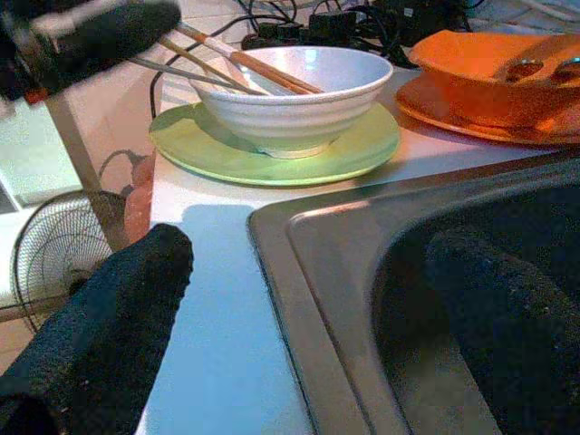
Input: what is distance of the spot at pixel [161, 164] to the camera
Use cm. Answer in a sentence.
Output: The spot at pixel [161, 164] is at a depth of 31.3 cm.
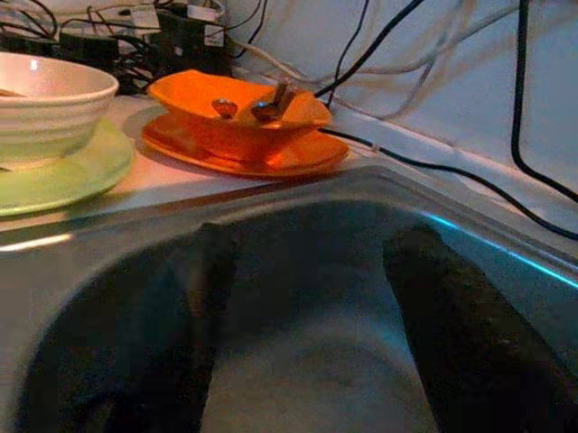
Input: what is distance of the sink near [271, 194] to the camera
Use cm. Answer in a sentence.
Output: The sink near [271, 194] is at a depth of 32.7 cm.
